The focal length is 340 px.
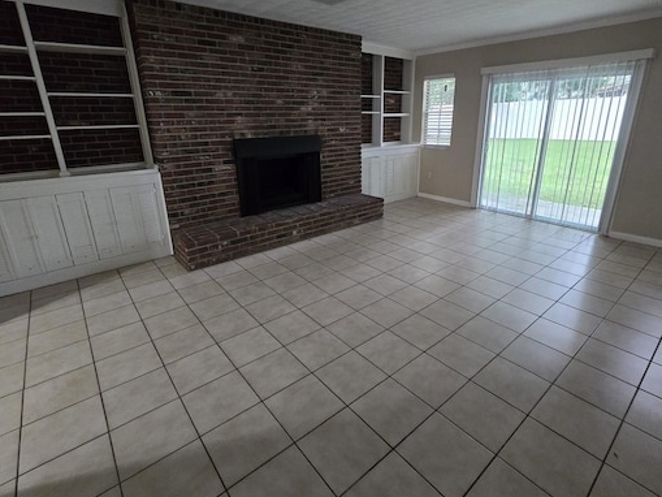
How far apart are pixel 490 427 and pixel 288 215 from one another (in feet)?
10.1

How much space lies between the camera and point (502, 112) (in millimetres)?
4671

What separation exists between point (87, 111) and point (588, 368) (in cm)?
463

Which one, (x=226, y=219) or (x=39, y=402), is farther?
(x=226, y=219)

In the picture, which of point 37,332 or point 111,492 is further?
point 37,332

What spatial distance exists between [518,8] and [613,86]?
5.07 feet

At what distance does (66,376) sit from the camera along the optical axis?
2230 mm

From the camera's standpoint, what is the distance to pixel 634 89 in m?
3.42

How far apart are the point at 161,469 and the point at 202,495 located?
0.81ft

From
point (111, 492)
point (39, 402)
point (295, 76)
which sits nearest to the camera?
point (111, 492)

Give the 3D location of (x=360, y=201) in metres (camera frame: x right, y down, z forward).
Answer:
(0.44, -0.69, 4.80)

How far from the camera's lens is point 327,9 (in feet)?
10.8

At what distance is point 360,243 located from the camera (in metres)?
4.10

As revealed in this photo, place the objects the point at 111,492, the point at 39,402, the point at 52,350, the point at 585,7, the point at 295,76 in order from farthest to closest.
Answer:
the point at 295,76 > the point at 585,7 > the point at 52,350 > the point at 39,402 > the point at 111,492

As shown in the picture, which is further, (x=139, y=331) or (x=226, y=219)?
(x=226, y=219)

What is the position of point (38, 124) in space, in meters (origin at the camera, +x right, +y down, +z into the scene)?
(-2.64, -1.14, 3.21)

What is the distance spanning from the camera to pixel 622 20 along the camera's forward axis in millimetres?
3305

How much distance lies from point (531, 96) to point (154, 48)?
4.50 metres

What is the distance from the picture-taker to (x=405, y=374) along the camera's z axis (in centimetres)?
208

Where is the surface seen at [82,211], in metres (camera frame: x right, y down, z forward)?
(-2.28, -0.36, 3.31)

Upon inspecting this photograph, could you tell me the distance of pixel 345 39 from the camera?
172 inches

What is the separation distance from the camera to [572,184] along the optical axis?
4.20 metres

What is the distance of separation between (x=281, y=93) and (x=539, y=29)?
3.27 metres
